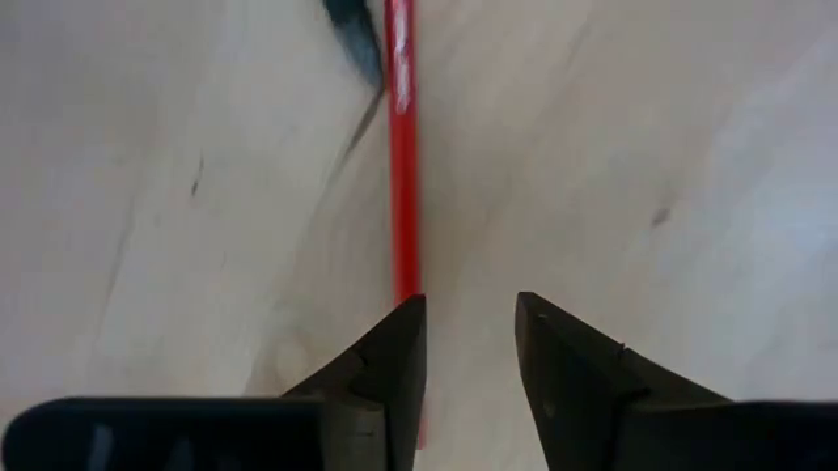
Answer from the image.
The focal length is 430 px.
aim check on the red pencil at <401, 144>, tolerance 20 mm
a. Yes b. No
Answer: b.
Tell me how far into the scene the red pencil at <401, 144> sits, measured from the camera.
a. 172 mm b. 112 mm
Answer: b.
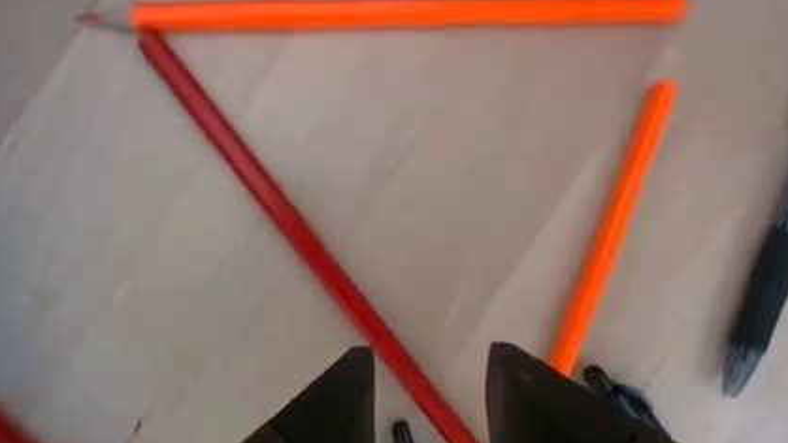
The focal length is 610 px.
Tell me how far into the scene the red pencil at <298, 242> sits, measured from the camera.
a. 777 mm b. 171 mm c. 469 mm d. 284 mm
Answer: b.
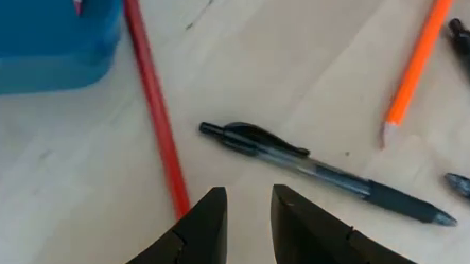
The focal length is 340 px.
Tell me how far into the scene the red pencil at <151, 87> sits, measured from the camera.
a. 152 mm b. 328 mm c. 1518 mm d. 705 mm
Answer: a.
